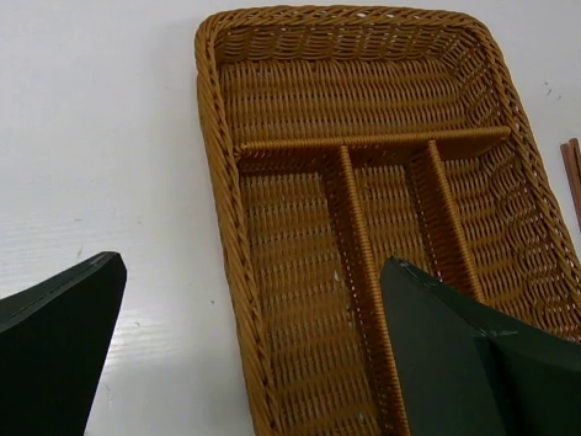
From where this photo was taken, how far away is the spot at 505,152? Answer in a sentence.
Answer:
The spot at 505,152 sits about 18.0 in away.
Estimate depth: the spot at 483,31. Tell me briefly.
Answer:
Maybe 18.6 in.
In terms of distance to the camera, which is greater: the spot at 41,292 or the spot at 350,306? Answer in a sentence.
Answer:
The spot at 350,306 is the more distant one.
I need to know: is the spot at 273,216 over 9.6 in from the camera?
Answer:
yes
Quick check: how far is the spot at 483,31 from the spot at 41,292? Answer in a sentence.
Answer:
I'd say 19.0 in.
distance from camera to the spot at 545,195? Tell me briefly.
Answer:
About 17.1 in.
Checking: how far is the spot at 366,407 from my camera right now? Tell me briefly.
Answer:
15.0 in.
